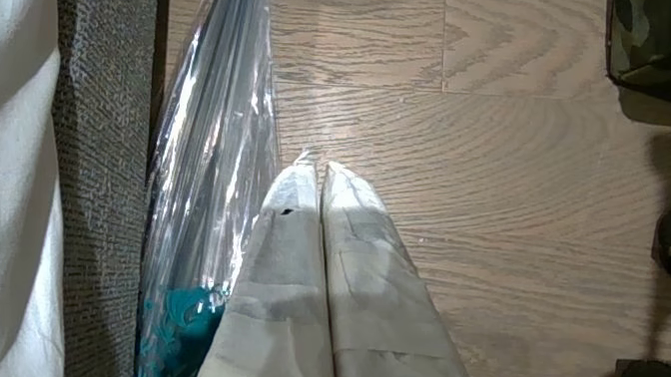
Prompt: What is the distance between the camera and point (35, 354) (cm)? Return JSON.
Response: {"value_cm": 24.0}

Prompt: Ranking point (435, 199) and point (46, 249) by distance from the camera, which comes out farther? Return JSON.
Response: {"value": "point (435, 199)"}

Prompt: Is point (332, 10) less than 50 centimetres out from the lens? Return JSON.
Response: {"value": false}

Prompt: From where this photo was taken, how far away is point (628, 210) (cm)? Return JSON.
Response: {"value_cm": 64.6}

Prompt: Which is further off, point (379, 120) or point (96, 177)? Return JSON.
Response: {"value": "point (379, 120)"}

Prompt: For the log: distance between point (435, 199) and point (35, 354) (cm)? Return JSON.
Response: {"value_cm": 44.7}

